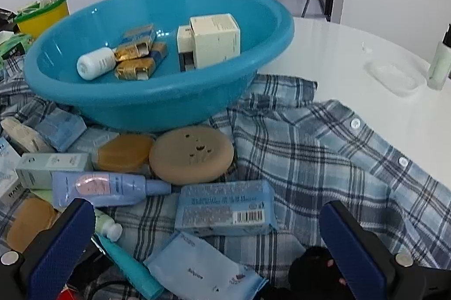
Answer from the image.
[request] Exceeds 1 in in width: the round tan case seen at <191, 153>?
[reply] Yes.
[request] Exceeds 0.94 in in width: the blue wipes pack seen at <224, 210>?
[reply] Yes.
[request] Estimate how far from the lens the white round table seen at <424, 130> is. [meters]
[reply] Roughly 0.273 m.
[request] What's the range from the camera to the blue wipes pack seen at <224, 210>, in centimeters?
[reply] Looks like 20.1 cm.
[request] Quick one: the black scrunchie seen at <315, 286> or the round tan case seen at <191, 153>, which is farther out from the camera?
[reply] The farther one is the round tan case.
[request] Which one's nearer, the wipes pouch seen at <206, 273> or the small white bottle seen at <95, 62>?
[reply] The wipes pouch, I think.
